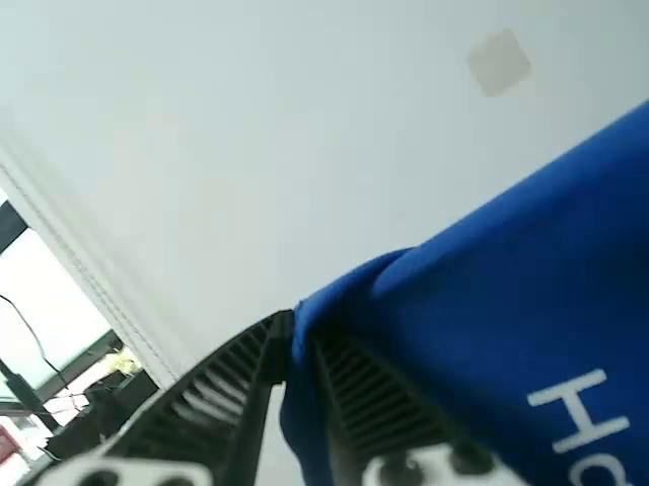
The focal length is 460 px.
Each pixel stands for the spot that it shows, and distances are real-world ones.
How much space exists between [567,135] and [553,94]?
51mm

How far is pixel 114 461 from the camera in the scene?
7.4 cm

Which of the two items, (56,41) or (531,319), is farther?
(56,41)

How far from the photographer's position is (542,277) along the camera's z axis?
0.12 metres

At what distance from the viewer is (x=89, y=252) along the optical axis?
65.6 cm

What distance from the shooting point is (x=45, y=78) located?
2.076ft

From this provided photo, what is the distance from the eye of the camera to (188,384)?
98mm

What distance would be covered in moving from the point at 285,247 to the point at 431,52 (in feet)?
0.99

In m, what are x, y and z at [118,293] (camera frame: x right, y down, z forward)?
(-0.293, 0.070, 0.656)

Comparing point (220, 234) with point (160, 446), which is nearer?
point (160, 446)

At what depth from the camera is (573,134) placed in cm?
54.2

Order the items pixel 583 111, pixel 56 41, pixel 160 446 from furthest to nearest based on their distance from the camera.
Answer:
pixel 56 41, pixel 583 111, pixel 160 446

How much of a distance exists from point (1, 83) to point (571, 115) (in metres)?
0.76

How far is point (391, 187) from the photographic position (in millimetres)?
579

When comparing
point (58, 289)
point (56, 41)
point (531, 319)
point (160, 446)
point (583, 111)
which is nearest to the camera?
point (160, 446)

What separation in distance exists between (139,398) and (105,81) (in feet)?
1.46

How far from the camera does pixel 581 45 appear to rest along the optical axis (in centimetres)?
53.0

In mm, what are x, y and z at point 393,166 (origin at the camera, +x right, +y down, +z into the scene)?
(89, -98, 576)

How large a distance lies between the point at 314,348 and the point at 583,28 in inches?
22.77

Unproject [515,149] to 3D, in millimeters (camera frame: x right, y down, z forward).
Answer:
(231, -114, 553)

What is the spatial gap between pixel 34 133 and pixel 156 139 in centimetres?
18.2

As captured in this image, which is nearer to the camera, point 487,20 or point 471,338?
point 471,338

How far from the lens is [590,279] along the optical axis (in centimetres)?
12.1
